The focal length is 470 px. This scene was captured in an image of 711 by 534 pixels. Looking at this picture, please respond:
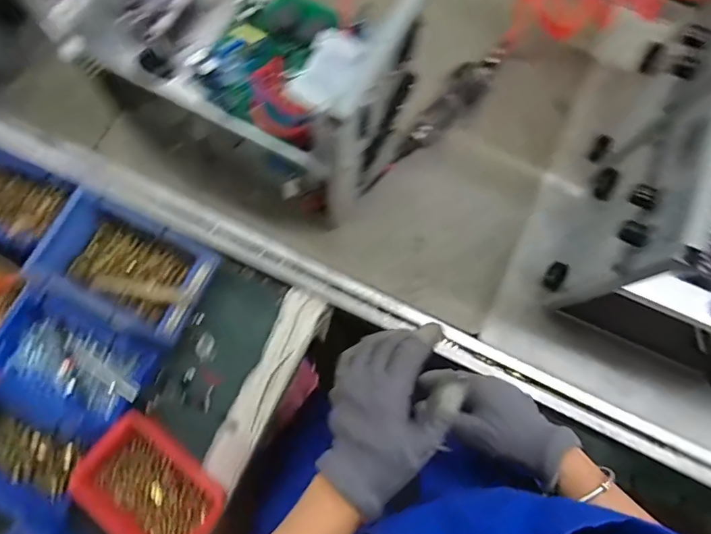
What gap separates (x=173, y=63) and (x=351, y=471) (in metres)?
0.451

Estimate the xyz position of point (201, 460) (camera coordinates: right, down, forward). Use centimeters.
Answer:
(-18.1, 22.8, 55.6)

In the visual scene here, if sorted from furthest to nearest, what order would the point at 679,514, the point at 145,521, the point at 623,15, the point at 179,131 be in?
the point at 679,514, the point at 623,15, the point at 179,131, the point at 145,521

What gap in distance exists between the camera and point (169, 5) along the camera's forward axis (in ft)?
1.655

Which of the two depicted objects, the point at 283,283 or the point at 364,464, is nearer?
the point at 364,464

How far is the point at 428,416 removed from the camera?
0.359 meters

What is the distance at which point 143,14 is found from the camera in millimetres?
503

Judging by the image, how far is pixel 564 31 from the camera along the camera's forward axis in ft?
2.322

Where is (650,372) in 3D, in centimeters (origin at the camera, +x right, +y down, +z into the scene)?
(37.8, 13.5, 61.0)

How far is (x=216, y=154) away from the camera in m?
0.636

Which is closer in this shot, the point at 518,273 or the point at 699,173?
the point at 699,173

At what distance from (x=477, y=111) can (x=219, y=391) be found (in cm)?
53.8

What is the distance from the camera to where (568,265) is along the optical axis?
0.593 meters

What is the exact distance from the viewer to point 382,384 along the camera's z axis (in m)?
0.357

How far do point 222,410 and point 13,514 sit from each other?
22.3 cm

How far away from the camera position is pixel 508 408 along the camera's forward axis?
441 millimetres

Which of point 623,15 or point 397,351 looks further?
point 623,15

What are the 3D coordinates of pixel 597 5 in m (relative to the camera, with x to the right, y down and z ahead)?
(0.329, -0.355, 0.643)

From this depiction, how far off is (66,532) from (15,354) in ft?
0.666

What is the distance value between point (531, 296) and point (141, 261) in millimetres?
510

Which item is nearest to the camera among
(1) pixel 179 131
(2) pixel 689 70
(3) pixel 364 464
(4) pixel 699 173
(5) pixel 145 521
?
(3) pixel 364 464

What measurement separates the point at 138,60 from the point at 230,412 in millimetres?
416

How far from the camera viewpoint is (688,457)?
612mm
